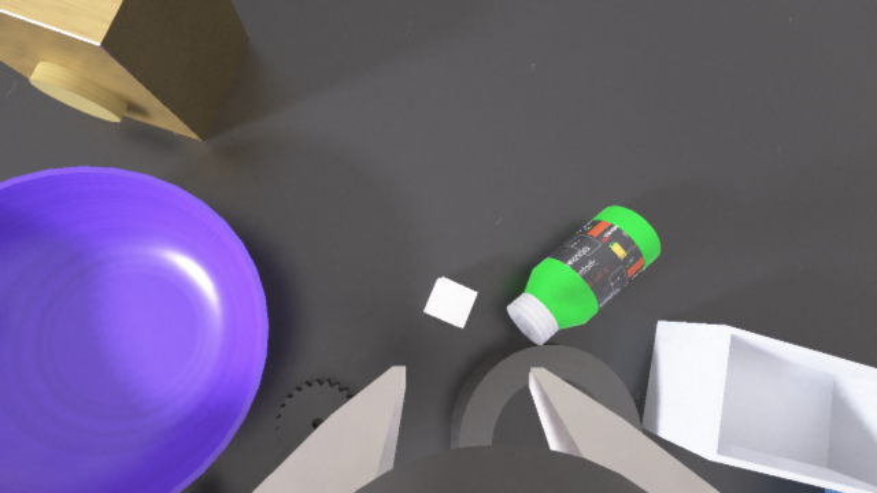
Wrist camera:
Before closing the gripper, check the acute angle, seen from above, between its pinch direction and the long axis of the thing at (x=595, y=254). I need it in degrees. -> 39 deg
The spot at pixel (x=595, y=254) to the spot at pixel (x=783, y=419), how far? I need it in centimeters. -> 19.9cm
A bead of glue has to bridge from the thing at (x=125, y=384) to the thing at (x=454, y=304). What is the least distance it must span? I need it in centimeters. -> 8.6cm
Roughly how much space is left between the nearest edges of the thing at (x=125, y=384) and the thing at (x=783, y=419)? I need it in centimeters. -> 23.8cm
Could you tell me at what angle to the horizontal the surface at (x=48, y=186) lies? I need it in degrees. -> 66 deg
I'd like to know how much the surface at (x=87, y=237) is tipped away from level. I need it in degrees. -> 39 deg
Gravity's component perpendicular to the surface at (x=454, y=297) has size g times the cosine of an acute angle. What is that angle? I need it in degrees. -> 0 deg
